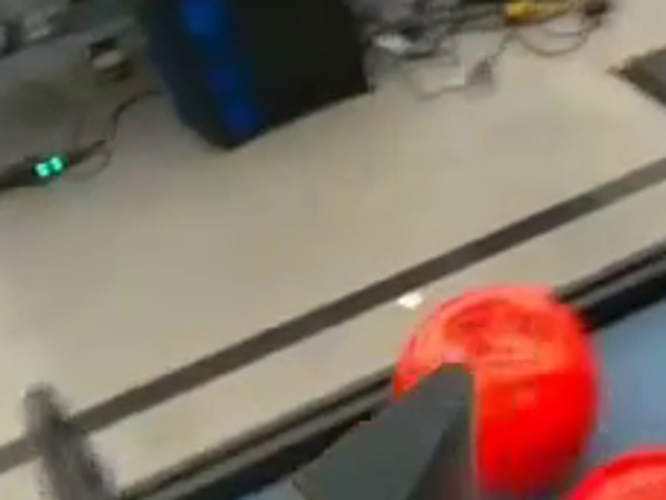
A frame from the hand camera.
how far between the spot at column 24, row 121 and the spot at column 579, row 112
Answer in metres. Format: JSON
Answer:
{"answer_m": 1.5}
How far off is the spot at column 59, row 45 from the spot at column 354, row 197, in metres? Format: JSON
Answer:
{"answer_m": 1.0}
From where this photo was taken, how far away is the spot at column 24, row 121, in metres? Format: JSON
Answer:
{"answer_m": 2.8}
I'm trying to figure out if the spot at column 59, row 45 or the spot at column 188, row 437 is closer to the camera. Which? Format: JSON
Answer:
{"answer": "spot at column 188, row 437"}
distance the spot at column 188, row 437 and the spot at column 208, row 92
Answer in metres. Format: JSON
Answer:
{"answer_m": 1.0}
From this vantage point, how far off is the spot at column 354, row 197, in metres? Format: JSON
Answer:
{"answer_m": 2.1}
Depth estimate for the spot at column 579, row 112, please. Answer in metres. Format: JSON
Answer:
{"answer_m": 2.2}
